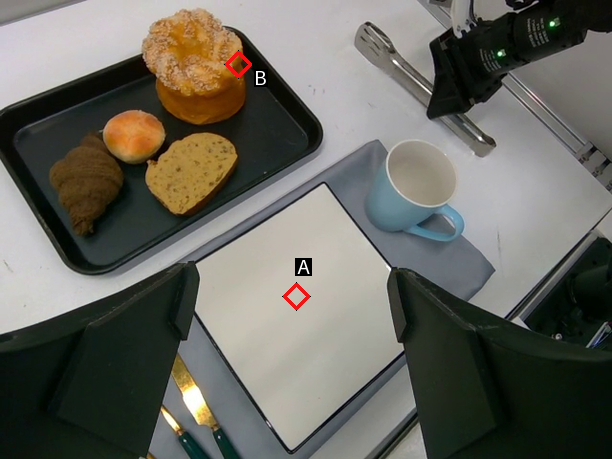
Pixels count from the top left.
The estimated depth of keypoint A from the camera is 41.6 centimeters.
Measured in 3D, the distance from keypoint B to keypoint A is 28.5 centimeters.
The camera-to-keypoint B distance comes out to 45.0 centimeters.
